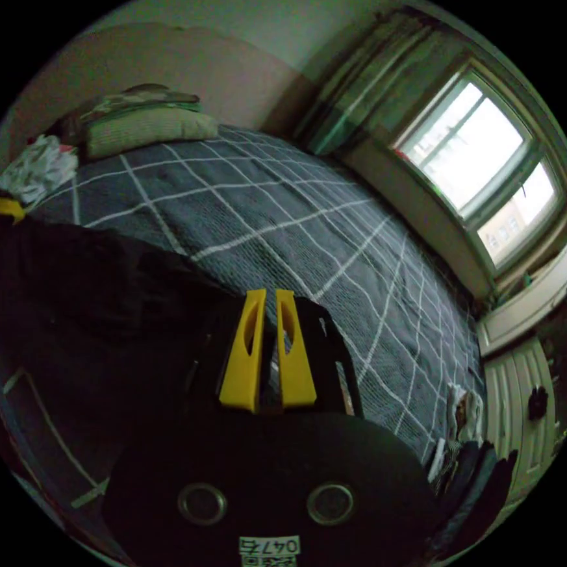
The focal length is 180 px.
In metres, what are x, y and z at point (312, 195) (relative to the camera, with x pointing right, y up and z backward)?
(0.113, 0.339, -0.662)

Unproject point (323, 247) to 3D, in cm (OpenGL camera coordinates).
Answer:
(10.8, 9.6, -48.2)

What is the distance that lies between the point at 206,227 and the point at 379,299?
48.8 cm

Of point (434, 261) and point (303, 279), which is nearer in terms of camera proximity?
point (303, 279)

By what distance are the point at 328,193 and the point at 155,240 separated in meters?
0.74

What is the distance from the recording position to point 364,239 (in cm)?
65.5

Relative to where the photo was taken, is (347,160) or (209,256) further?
(347,160)

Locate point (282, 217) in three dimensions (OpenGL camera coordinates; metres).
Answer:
(-0.001, 0.173, -0.469)

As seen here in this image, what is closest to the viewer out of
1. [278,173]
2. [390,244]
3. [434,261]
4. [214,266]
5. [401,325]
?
[214,266]

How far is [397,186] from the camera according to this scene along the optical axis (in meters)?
1.21

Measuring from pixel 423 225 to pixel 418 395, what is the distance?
140.5 cm

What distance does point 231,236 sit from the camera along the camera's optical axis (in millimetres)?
350

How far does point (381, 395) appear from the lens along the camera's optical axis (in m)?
0.32

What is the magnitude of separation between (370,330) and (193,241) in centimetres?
43.0

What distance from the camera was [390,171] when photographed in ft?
3.91

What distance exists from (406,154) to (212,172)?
176.8 centimetres

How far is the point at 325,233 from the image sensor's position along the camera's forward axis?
53.0 cm

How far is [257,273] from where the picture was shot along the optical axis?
334mm

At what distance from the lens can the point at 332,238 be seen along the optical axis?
538 millimetres

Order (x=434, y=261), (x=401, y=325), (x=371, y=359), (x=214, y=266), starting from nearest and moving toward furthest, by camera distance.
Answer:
(x=214, y=266) → (x=371, y=359) → (x=401, y=325) → (x=434, y=261)

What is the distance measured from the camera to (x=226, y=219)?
370mm

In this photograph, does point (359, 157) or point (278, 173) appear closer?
point (278, 173)

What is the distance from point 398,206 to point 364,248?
1.07 meters
